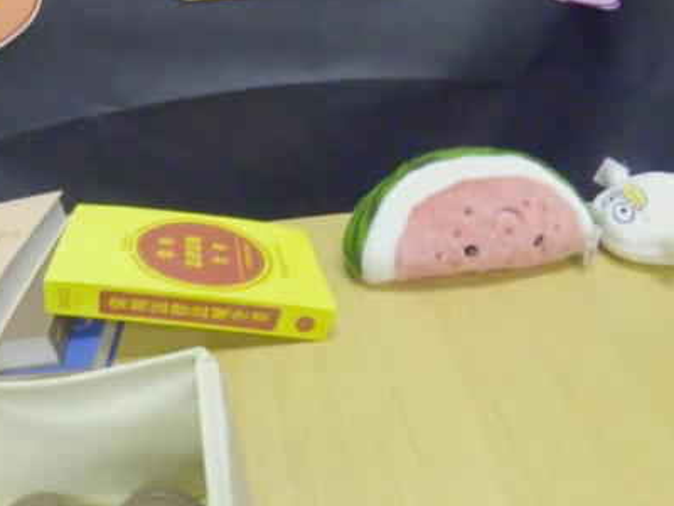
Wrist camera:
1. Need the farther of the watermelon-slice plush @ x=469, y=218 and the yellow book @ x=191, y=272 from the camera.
the watermelon-slice plush
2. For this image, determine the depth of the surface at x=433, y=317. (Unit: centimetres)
roughly 55.5 centimetres
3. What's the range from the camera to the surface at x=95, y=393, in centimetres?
roughly 25.1 centimetres
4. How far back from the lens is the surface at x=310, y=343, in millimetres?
roughly 511 millimetres
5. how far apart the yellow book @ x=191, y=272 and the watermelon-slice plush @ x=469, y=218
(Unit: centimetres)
roughly 29.5 centimetres
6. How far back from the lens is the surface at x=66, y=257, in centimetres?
roughly 46.0 centimetres
